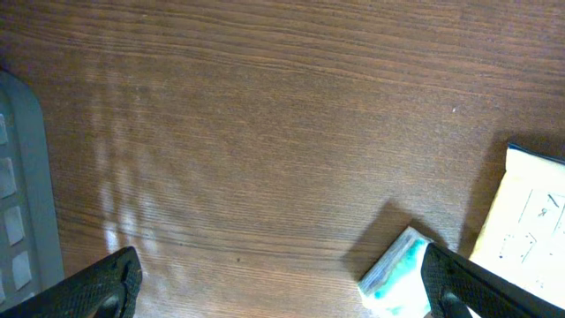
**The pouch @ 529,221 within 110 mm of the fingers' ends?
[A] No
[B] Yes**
A

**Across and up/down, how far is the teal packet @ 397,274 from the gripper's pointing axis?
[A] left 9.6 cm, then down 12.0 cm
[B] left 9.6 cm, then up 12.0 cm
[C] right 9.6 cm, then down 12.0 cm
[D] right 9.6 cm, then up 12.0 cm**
C

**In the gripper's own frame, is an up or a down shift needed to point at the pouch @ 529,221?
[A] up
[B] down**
B

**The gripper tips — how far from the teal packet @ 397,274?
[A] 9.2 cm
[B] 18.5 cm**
B

